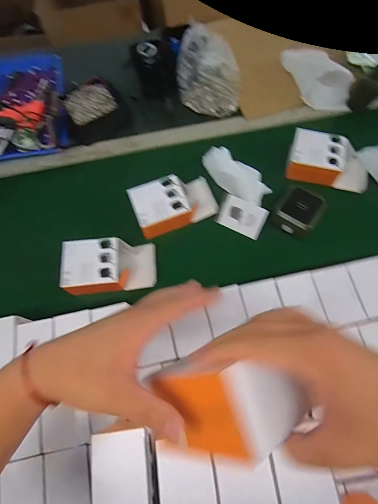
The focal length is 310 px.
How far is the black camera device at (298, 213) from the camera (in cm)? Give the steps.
Edges: (310, 191), (286, 233)
Actual span ≈ 10.6 cm
Apparent span = √((310 − 286)² + (233 − 191)²) = 48 px
Distance = focal length × actual span / apparent span = 310 × 10.6 / 48 = 68.5 cm
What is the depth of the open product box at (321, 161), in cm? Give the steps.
Edges: (287, 157), (367, 174)
Actual span ≈ 19.0 cm
Apparent span = √((367 − 287)² + (174 − 157)²) = 82 px
Distance = focal length × actual span / apparent span = 310 × 19.0 / 82 = 71.8 cm
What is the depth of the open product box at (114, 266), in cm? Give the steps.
Edges: (60, 269), (156, 261)
Actual span ≈ 19.8 cm
Apparent span = √((156 − 60)² + (269 − 261)²) = 96 px
Distance = focal length × actual span / apparent span = 310 × 19.8 / 96 = 63.9 cm
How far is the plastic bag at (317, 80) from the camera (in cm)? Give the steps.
Edges: (287, 72), (351, 72)
Actual span ≈ 16.5 cm
Apparent span = 351 − 287 = 64 px
Distance = focal length × actual span / apparent span = 310 × 16.5 / 64 = 79.9 cm
